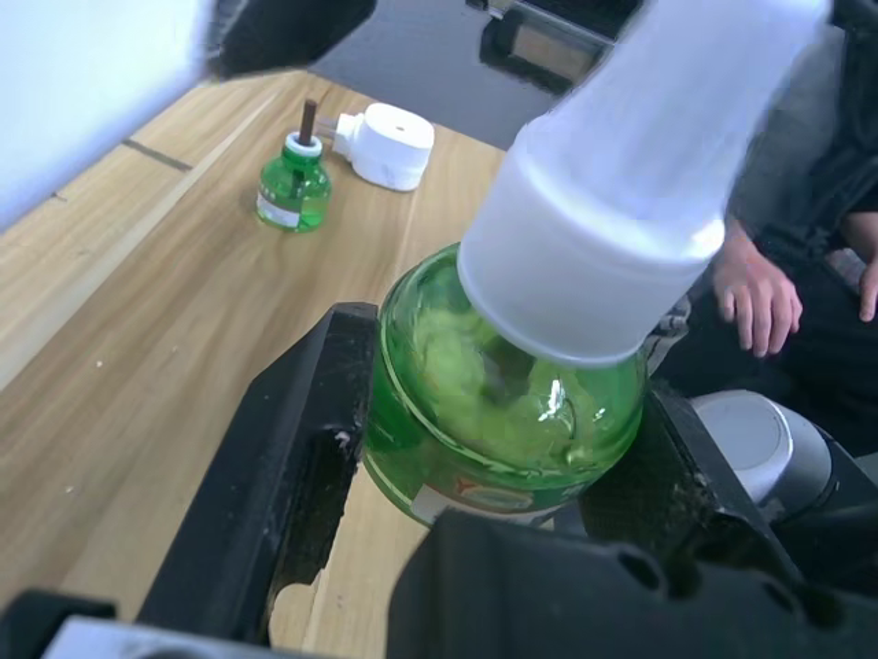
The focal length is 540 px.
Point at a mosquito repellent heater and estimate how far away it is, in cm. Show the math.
Position in the image: (388, 144)
Edge pixels: (336, 126), (427, 161)
Size in pixels = sqrt((427 - 336)^2 + (161 - 126)^2) = 97 px
Real size: about 7.3 cm
Depth = focal length * real size / size in pixels = 540 * 7.3 / 97 = 40.6 cm
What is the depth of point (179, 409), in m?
0.253
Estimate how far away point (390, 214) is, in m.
0.409
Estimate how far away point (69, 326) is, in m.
0.260
